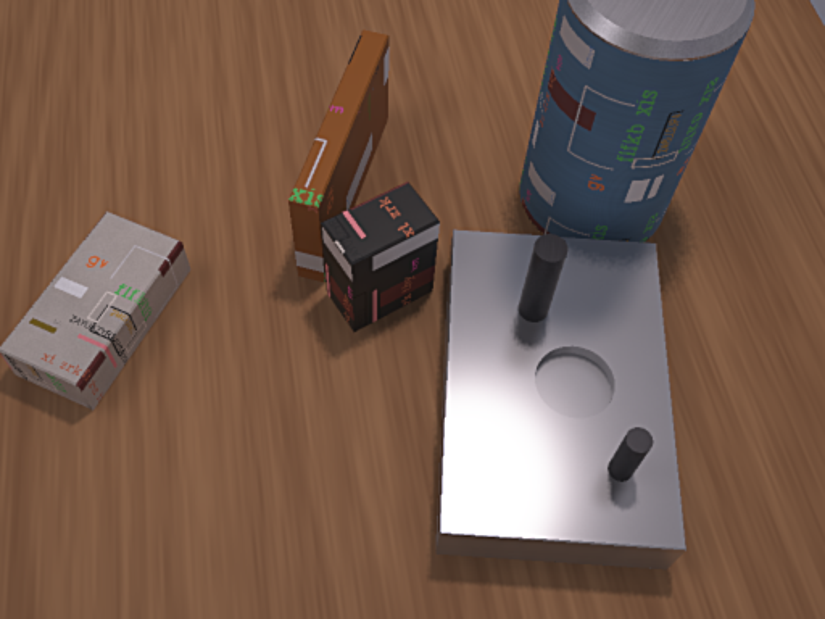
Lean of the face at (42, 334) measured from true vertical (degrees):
90 degrees
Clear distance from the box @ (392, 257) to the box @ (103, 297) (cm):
6.0cm
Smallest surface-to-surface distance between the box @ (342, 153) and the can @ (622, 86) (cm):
6.9cm
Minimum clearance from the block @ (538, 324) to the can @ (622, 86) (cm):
0.7cm
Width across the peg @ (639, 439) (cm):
0.9cm
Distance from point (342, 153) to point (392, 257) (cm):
4.9cm
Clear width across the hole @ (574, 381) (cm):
3.0cm
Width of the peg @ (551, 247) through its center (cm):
1.2cm
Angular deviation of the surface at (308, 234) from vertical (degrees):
0 degrees
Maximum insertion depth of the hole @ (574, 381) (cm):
0.6cm
